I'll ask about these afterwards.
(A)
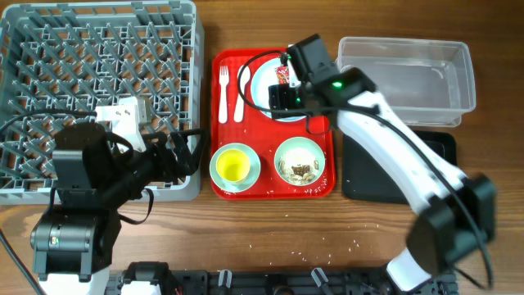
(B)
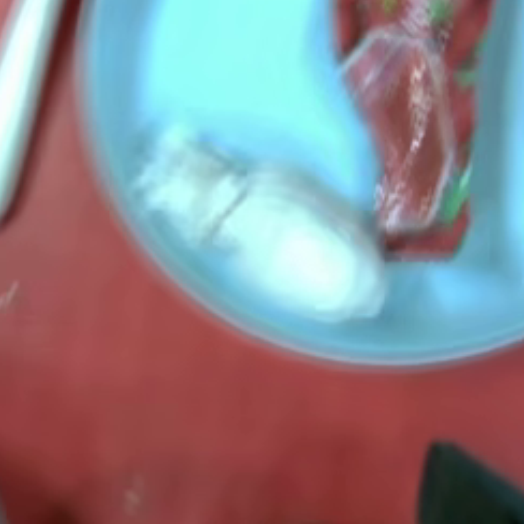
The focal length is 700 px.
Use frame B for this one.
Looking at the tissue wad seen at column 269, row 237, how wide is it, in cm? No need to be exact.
4
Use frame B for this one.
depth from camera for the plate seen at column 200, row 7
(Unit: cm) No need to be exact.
24
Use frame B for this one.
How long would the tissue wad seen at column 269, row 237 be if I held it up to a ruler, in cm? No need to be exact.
9
